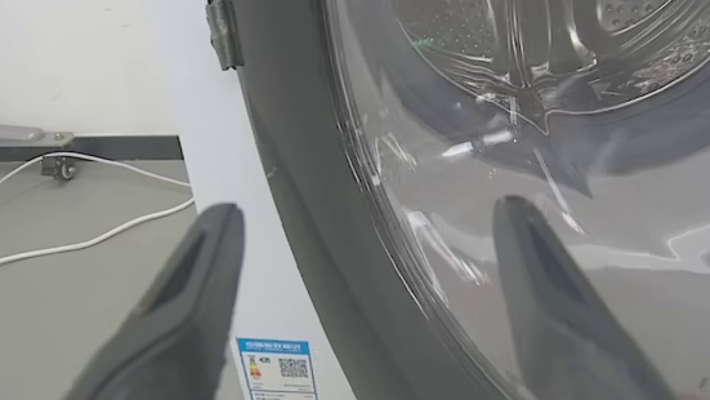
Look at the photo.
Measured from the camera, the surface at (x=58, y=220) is 108.4 centimeters away.
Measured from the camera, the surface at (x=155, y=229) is 103.9 centimeters away.
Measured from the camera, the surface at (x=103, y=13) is 107.0 centimeters away.
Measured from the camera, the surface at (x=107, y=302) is 89.8 centimeters away.
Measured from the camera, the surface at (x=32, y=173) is 121.6 centimeters away.
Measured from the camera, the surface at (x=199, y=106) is 46.3 centimeters away.
